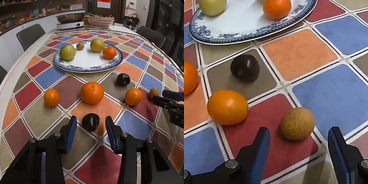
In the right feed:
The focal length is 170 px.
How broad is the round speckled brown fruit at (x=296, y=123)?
2.8 centimetres
